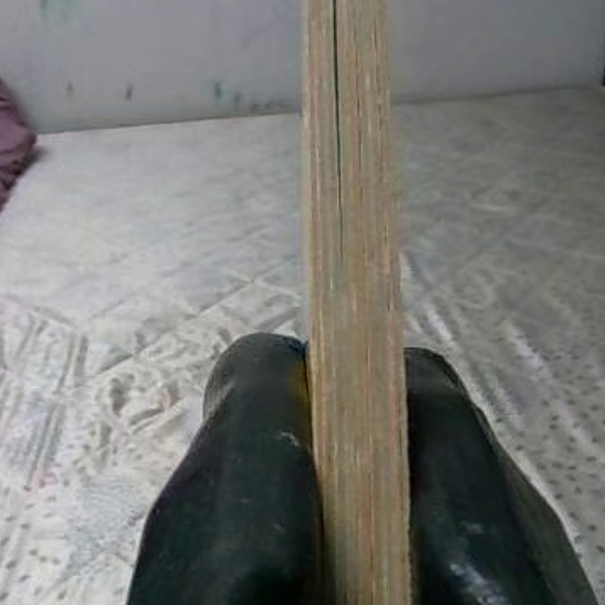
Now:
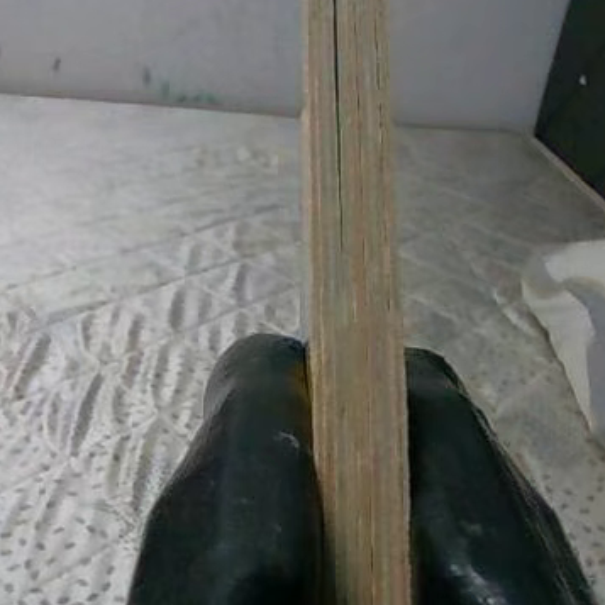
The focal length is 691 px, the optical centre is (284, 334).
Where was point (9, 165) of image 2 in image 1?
[130, 196]
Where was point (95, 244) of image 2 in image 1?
[258, 256]
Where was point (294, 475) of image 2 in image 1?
on the gripper
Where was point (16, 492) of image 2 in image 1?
hidden
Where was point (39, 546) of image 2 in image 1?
hidden
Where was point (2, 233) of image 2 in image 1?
[164, 260]
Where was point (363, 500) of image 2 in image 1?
moved
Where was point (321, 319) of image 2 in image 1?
moved
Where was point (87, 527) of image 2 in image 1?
hidden
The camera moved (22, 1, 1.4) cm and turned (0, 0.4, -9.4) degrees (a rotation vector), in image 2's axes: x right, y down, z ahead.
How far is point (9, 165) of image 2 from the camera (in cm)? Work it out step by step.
Same point in image 1: (130, 196)
Lens distortion: small
Without the rotation = (130, 196) rotated by (0, -0.4, 9.4) degrees = (150, 172)
Parallax in x = 150 - 9 = 141 px
Pixels from centre = 150 - 284 = -134 px
Depth = (focal length · move right - pixels from centre · move ahead) / parallax = (691 · 22 - (-134) · 1.4) / 141 = (15202 - (-187.6)) / 141 = 15389.6 / 141 = 109.1 cm
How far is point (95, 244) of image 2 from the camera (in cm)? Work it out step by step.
Same point in image 1: (258, 256)
Lens distortion: small
Without the rotation = (258, 256) rotated by (0, -0.4, 9.4) degrees = (266, 252)
Parallax in x = 266 - 95 = 171 px
Pixels from centre = 266 - 284 = -18 px
Depth = (focal length · move right - pixels from centre · move ahead) / parallax = (691 · 22 - (-18) · 1.4) / 171 = (15202 - (-25.2)) / 171 = 15227.2 / 171 = 89.0 cm
